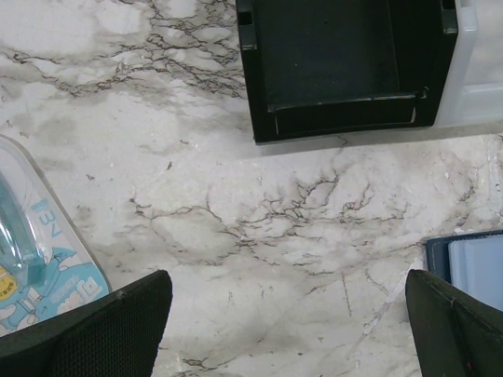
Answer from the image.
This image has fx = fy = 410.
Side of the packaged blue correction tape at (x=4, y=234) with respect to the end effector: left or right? Hmm, left.
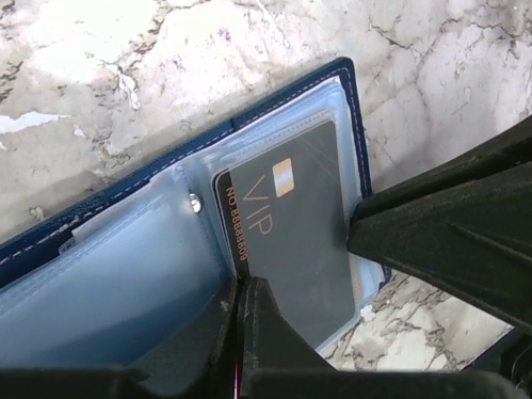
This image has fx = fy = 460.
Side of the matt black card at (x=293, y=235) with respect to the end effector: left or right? Hmm, right.
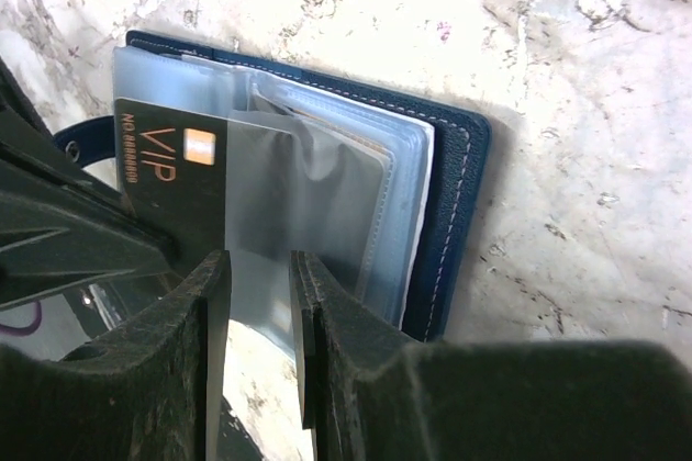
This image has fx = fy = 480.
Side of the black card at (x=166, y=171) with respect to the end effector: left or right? Hmm, left.
